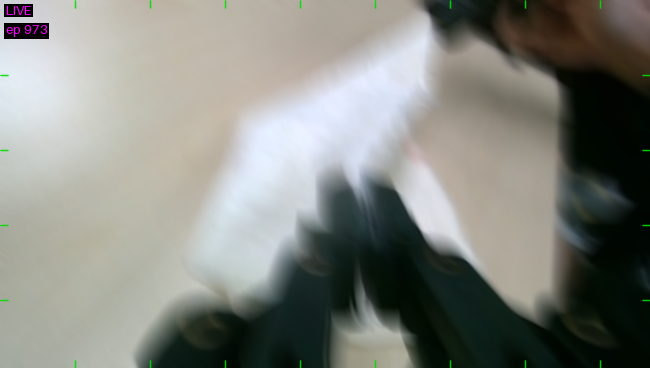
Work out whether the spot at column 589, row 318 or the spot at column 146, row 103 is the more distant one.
The spot at column 146, row 103
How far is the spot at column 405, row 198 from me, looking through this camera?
24.4 centimeters
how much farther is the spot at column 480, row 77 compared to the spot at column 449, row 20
15.5 centimeters
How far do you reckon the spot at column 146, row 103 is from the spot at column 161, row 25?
10.7 centimeters
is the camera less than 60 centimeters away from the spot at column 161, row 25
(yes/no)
Yes
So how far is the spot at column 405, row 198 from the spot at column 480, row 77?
24.5 centimeters
